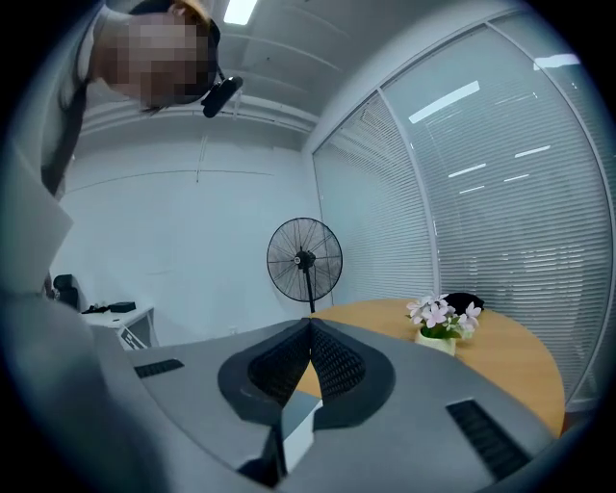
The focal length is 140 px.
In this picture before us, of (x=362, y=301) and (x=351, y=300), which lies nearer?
(x=362, y=301)

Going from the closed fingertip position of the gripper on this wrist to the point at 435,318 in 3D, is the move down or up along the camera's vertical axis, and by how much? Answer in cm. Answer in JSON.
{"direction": "down", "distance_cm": 13.5}

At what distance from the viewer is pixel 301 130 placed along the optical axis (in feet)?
5.479

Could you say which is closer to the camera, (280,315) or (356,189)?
(356,189)

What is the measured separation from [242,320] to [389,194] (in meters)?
1.780

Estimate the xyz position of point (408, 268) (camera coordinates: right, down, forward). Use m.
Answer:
(0.664, 0.147, 0.862)

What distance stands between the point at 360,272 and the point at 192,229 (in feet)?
5.594

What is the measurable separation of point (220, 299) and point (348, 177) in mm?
1740

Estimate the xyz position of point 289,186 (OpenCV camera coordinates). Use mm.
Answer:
(-270, -782, 1797)

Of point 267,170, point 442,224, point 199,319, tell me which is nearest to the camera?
point 442,224

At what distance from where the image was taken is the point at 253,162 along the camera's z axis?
162.3 cm

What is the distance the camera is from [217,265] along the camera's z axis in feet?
4.330

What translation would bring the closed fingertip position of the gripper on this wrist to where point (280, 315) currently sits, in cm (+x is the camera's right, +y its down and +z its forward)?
(-32.6, 73.0, 143.0)

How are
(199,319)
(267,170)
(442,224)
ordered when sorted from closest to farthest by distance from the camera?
(442,224), (199,319), (267,170)

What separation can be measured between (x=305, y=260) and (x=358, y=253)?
48.3 cm

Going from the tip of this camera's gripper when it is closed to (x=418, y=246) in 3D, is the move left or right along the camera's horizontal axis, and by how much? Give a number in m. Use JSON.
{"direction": "right", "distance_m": 0.697}

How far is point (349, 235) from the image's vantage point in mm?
1318

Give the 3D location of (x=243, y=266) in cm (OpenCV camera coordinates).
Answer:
(-69.2, 20.9, 143.7)

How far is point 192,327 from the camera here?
1.110m

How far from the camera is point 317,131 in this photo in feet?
5.238

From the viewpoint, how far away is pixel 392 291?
3.175 feet

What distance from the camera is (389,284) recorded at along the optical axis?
0.989 metres

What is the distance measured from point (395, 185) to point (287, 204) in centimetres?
123.3

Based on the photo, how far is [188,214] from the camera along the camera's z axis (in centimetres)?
123.6

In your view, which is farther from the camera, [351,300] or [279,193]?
[279,193]

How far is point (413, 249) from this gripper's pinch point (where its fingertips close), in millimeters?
991

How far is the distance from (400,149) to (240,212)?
62.76 inches
